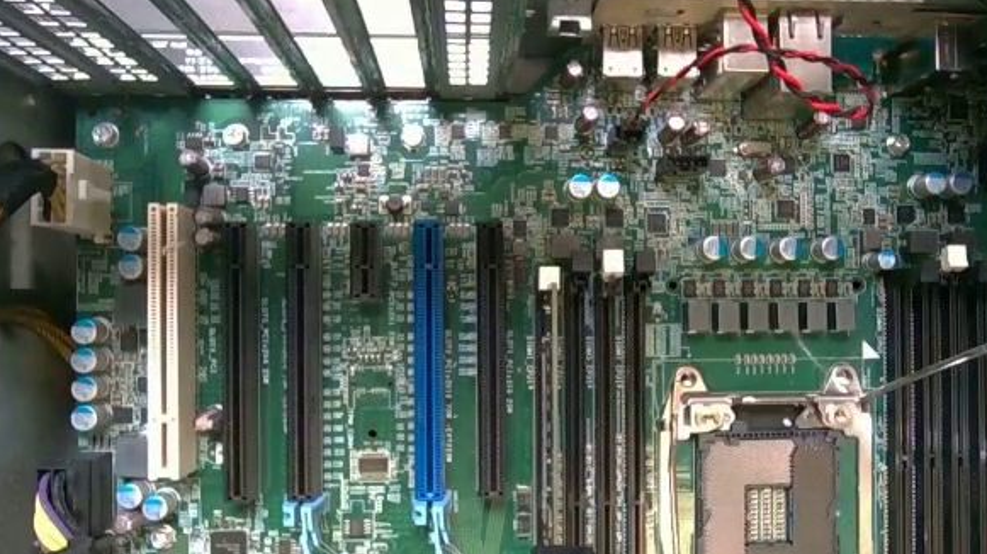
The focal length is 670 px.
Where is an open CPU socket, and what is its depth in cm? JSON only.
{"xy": [763, 498], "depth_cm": 23.3}
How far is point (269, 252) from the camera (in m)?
0.224
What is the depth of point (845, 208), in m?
0.236
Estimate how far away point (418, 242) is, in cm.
21.8
